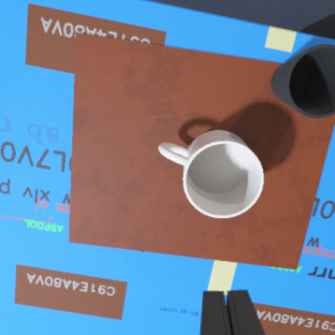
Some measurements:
* **the cup near column 316, row 81 approach depth from the gripper tips (centimetres):** 32.5
* **pre-approach TCP alignment for the cup near column 316, row 81 (centimetres; count left and up as positive):** -14.2, 5.6
* **distance from fingertips to the mug near column 218, row 173 (centimetres):** 35.5
